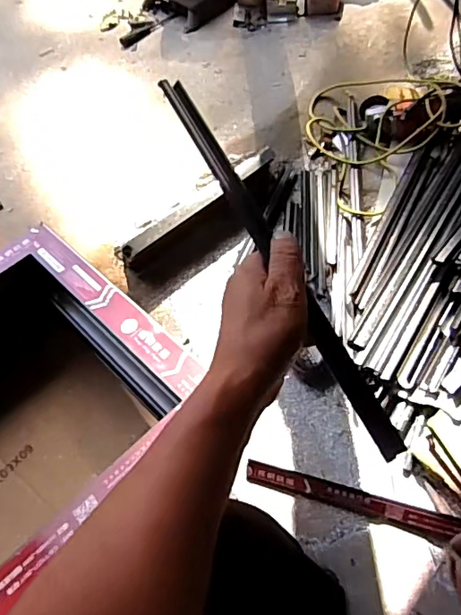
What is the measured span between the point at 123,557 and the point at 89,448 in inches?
24.06

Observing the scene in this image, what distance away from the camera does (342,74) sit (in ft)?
4.090

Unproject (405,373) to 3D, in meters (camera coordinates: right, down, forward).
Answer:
(0.296, 0.111, 0.843)

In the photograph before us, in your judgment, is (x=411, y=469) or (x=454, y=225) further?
(x=454, y=225)

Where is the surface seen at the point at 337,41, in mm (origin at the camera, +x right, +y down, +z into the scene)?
(281, -694, 1305)

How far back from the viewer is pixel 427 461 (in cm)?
78.9

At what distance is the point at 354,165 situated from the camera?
112.3 cm

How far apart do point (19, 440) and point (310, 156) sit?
828mm

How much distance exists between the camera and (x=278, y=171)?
1.111m

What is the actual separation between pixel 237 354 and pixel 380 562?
0.556 m

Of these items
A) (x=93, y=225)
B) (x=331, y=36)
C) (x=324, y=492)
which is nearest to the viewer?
(x=324, y=492)

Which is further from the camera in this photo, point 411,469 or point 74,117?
point 74,117

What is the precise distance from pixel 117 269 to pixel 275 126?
49.3 centimetres

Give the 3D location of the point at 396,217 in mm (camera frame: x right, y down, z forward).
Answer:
(343, -184, 1029)

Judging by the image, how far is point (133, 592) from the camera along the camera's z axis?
28.0 cm

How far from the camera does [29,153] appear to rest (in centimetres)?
120.9

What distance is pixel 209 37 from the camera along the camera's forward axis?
1391mm

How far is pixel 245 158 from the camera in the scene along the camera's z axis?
3.600ft

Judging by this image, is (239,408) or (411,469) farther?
(411,469)

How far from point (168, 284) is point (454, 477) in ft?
1.982

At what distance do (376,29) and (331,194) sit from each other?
569 mm

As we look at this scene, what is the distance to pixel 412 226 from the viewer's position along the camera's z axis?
1005mm

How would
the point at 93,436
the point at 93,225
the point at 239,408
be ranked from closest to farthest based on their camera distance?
the point at 239,408 < the point at 93,436 < the point at 93,225
